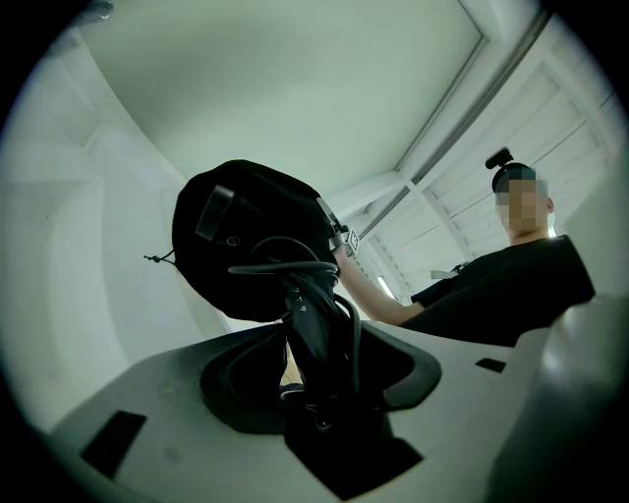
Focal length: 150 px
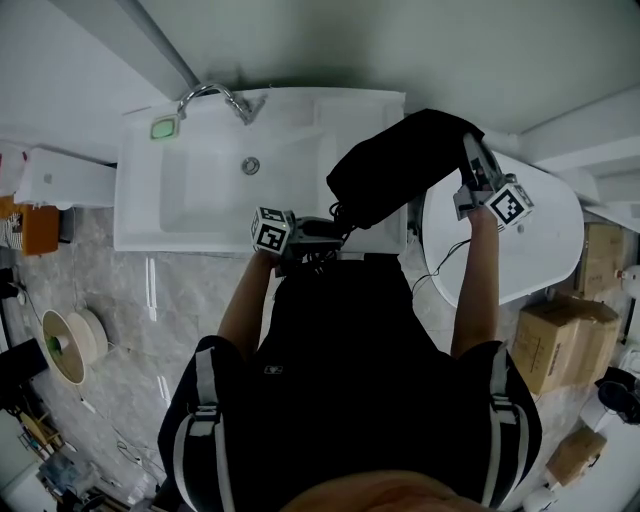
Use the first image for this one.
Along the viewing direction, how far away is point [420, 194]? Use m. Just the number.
1.53
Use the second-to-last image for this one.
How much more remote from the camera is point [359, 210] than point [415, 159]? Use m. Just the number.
1.06
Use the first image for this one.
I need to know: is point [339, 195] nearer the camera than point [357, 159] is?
No.
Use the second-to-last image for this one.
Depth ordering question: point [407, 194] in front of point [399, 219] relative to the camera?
Yes.
